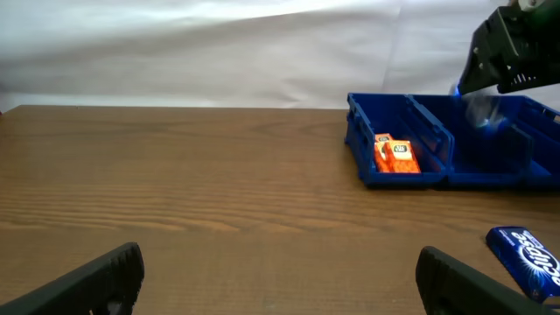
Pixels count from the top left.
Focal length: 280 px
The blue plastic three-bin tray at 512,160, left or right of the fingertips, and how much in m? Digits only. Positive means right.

0.29

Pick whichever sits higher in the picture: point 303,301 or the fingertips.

The fingertips

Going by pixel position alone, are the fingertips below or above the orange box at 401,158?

Below

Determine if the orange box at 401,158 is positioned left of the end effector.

No

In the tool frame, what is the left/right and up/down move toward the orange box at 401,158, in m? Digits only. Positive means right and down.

[0.15, 0.10]

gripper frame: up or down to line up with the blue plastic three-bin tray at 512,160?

down

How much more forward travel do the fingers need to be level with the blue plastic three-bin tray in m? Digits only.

0.28

